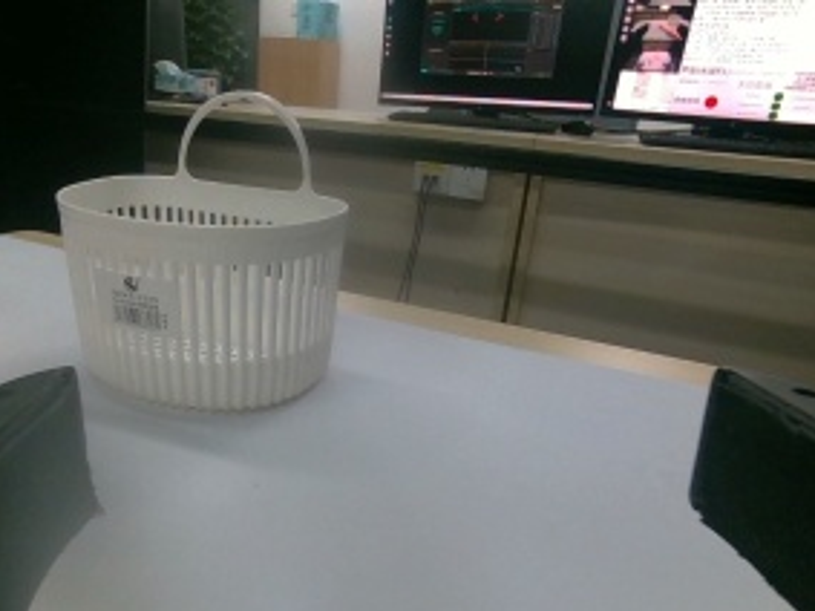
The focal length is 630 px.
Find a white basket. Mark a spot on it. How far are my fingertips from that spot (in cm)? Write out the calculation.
Where the fingertips would meet: pixel (379, 381), depth ≈ 11.2 cm
White basket: pixel (203, 295), depth ≈ 29.7 cm
Forward = object depth - fingertip depth = 29.7 - 11.2 = 18.5 cm
Right of the fingertips ≈ -6.9 cm
Down from the fingertips ≈ -3.0 cm
Total distance = √(forward² + right² + down²) = √(18.5² + (-6.9)² + (-3.0)²) = 20.0 cm
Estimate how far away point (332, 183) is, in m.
1.57
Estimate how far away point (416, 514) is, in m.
0.26
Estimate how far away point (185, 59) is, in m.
2.23
